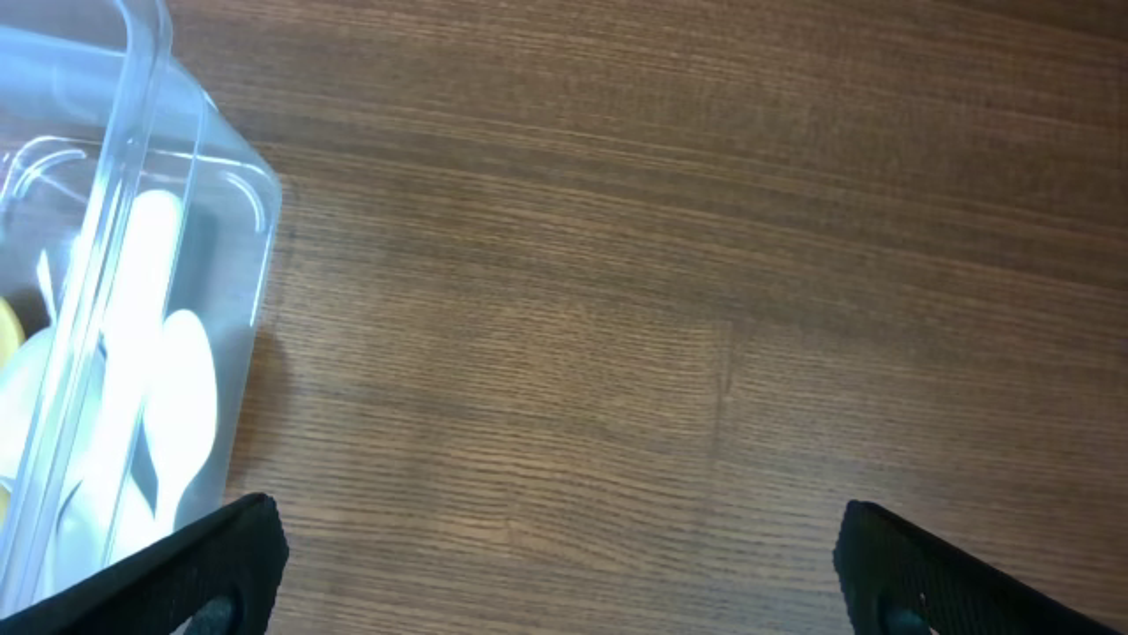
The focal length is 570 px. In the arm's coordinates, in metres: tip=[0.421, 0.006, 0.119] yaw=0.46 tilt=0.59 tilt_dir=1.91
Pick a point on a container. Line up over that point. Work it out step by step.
Container: at (115, 131)
Where the gripper would land: (532, 457)
Offset right in the image ≈ -0.100 m
Offset up in the image ≈ 0.081 m
Image right, in the arm's axes = (cos(yaw), sin(yaw)) = (cos(0.46), sin(0.46)) = (0.896, 0.444)
Image up, in the arm's axes = (-sin(yaw), cos(yaw)) = (-0.444, 0.896)
Move = offset right · image right + offset up · image up = -0.100 · (0.896, 0.444) + 0.081 · (-0.444, 0.896) = (-0.126, 0.028) m
Target = tip + move = (0.421, 0.006) + (-0.126, 0.028) = (0.295, 0.034) m
Length of the move = √((-0.126)² + 0.028²) = 0.129 m
Lined up before moving (within 0.02 m)? 0.129 ≥ 0.02, so no
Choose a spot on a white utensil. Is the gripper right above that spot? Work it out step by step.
White utensil: at (182, 415)
Where the gripper would land: (532, 457)
Offset right in the image ≈ -0.124 m
Offset up in the image ≈ 0.016 m
Image right, in the arm's axes = (cos(yaw), sin(yaw)) = (cos(0.46), sin(0.46)) = (0.896, 0.444)
Image up, in the arm's axes = (-sin(yaw), cos(yaw)) = (-0.444, 0.896)
Move = offset right · image right + offset up · image up = -0.124 · (0.896, 0.444) + 0.016 · (-0.444, 0.896) = (-0.118, -0.041) m
Target = tip + move = (0.421, 0.006) + (-0.118, -0.041) = (0.303, -0.035) m
Length of the move = √((-0.118)² + (-0.041)²) = 0.125 m
Lined up (within 0.02 m)? 0.125 ≥ 0.02, so no
